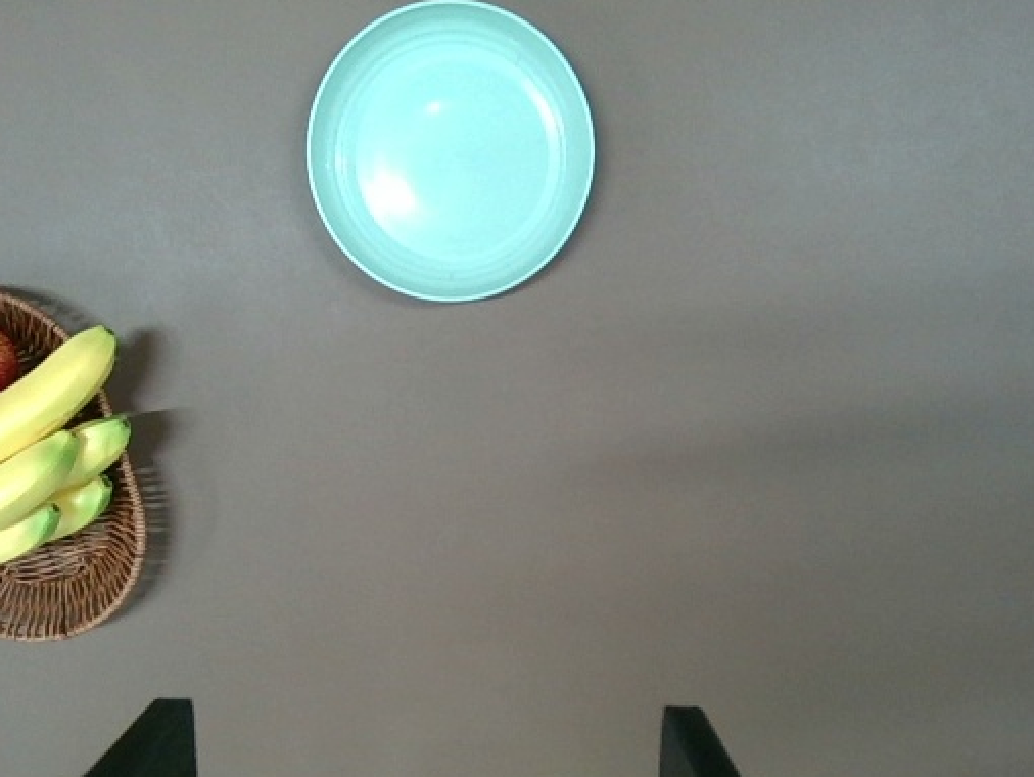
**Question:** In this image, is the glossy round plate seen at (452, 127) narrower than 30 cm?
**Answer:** yep

